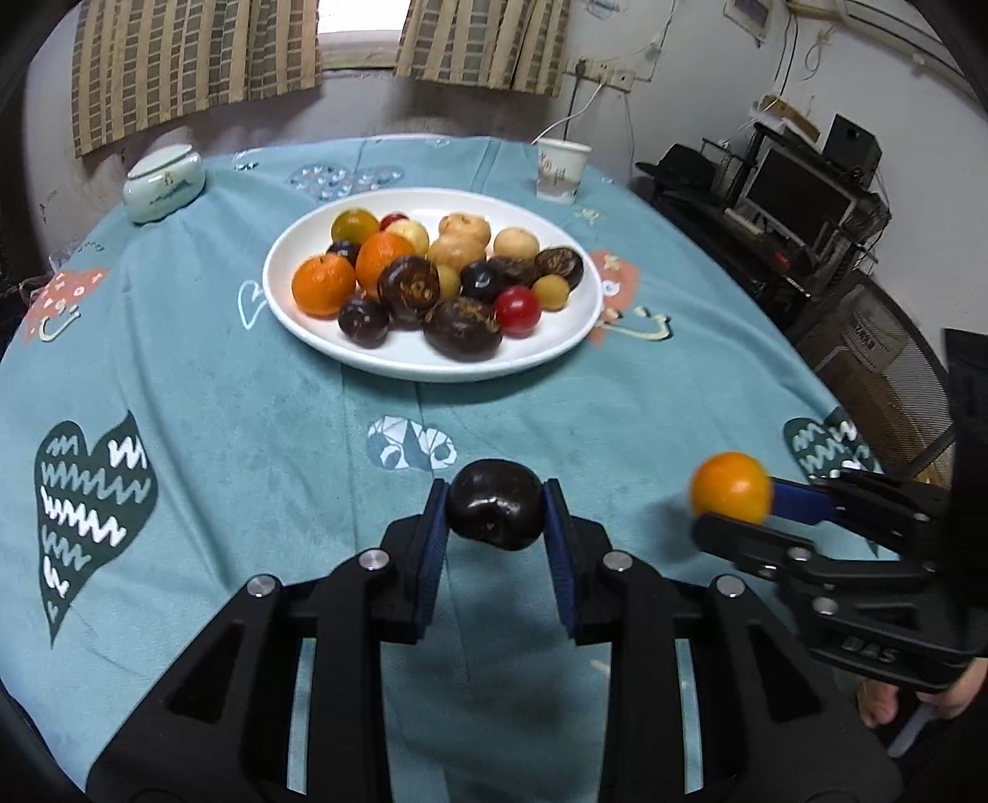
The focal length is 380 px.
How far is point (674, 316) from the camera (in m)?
0.313
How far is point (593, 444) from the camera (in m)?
0.214
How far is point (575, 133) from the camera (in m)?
1.025
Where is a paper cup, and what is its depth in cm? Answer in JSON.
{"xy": [562, 170], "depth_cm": 41.4}
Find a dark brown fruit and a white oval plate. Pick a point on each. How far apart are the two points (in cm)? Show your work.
Dark brown fruit: at (494, 513), depth ≈ 10.8 cm
White oval plate: at (575, 337), depth ≈ 22.3 cm
Gap in the image plane ≈ 8.4 cm
Depth gap = 22.3 − 10.8 = 11.5 cm
Total distance = √(gap in the image plane² + depth gap²) = √(8.4² + 11.5²) = 14.2 cm
